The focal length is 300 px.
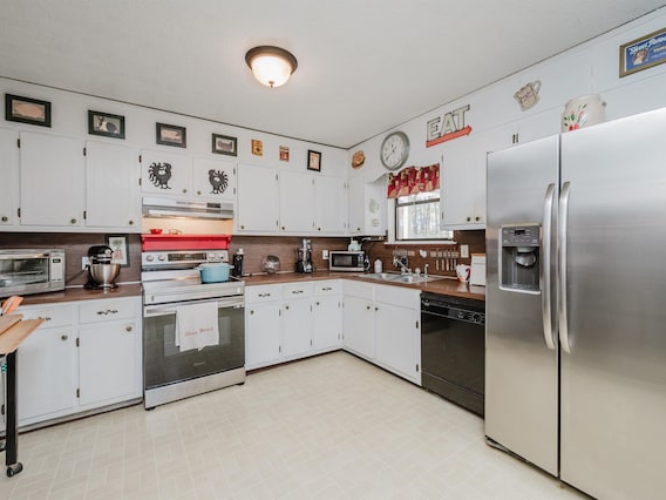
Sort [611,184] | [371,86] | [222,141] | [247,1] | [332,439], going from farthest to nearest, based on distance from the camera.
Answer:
[222,141], [371,86], [332,439], [247,1], [611,184]

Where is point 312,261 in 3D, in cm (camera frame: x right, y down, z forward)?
(-27, 15, 403)

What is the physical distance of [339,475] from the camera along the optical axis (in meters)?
1.70

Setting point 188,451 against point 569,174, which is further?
point 188,451

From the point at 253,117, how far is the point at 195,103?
56cm

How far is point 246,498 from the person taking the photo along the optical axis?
1.56 metres

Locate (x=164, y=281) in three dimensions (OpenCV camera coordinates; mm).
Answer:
(-1646, 303, 2955)

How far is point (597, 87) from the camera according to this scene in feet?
6.28

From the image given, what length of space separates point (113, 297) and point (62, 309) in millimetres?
304

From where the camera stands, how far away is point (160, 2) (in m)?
1.66

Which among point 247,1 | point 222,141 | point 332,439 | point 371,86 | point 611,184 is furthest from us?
point 222,141

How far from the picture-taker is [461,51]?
2.08m

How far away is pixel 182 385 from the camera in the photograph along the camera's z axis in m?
2.53

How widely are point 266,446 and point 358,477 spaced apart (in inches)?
24.7

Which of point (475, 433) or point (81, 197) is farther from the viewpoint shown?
point (81, 197)

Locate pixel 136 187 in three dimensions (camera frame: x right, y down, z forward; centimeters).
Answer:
(-182, -58, 280)

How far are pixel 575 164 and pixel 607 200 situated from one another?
0.76ft

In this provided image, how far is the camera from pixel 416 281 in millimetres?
3184

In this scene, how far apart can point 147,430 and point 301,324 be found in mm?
1569

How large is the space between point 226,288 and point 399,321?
1622 mm

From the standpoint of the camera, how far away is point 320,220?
3913mm

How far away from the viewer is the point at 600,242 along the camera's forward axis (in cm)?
142
